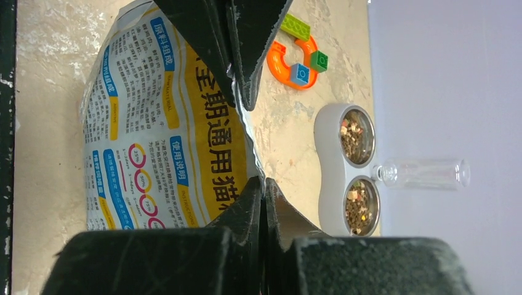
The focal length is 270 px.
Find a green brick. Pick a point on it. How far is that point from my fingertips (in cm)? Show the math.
Where the fingertips would meet: at (262, 198), depth ≈ 14.8 cm
Green brick: at (317, 58), depth ≈ 53.2 cm
Ahead = object depth - fingertip depth = 53.2 - 14.8 = 38.4 cm
Right of the fingertips ≈ 10.6 cm
Down from the fingertips ≈ -21.3 cm
Distance = √(ahead² + right² + down²) = √(38.4² + 10.6² + (-21.3)²) = 45.2 cm
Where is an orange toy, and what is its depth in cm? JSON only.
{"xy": [279, 69], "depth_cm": 49.6}
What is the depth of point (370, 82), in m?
0.709
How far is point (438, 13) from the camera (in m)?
0.622
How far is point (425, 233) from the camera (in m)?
0.631
